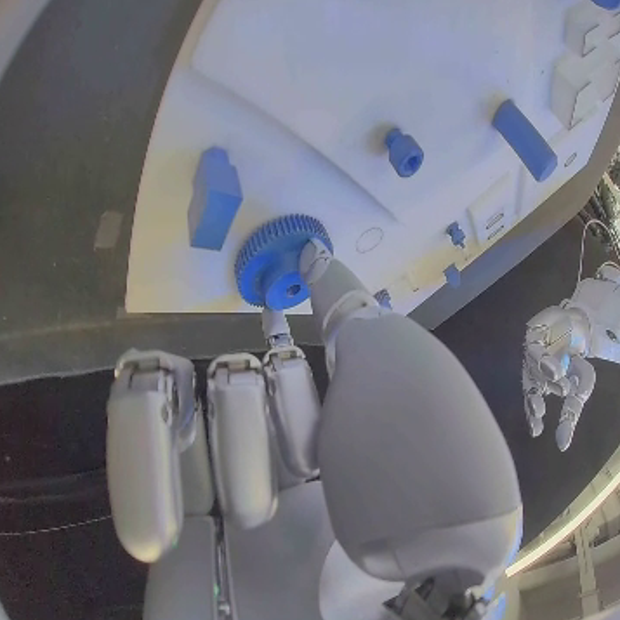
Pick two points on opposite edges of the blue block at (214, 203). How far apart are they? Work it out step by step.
Actual span ~ 3.1 cm
Opposite edges: (207, 249), (224, 150)
Span in pixels = sqrt((224 - 207)**2 + (249 - 150)**2) = 100 px
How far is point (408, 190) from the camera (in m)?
0.122
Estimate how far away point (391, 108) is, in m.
0.074
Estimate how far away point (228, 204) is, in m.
0.065
